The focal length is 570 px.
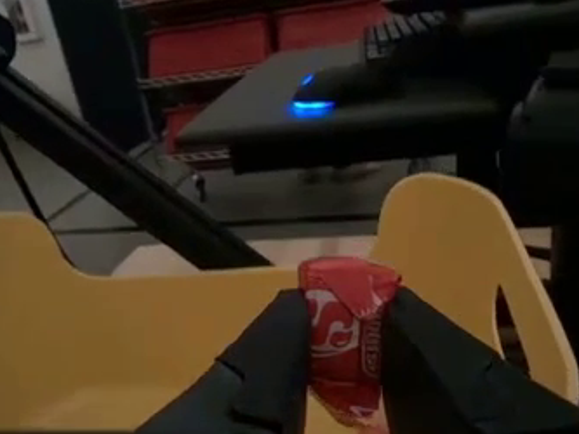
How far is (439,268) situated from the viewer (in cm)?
25.8

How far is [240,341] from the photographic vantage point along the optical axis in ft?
0.265

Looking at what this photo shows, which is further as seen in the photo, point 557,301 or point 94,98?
point 94,98

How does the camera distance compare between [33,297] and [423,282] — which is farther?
[33,297]

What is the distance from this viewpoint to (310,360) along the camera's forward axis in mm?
93

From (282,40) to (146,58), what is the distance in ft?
1.810

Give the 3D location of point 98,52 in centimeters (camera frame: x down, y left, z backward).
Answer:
(-91.1, 106.5, -308.6)

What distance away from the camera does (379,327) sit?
0.095 m

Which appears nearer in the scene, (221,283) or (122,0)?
(221,283)

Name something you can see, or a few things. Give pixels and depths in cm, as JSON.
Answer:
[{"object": "red wrapped candy", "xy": [343, 332], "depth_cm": 9.8}]

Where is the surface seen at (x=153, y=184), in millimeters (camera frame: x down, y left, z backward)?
(-17, 72, -296)

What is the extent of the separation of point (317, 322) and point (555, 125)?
186mm

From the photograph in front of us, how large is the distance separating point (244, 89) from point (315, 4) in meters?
1.408

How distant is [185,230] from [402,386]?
0.744ft

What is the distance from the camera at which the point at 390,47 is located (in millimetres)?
716

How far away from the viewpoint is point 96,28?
3.043 m

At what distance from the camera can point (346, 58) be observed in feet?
2.974

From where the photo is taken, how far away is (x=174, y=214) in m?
0.297
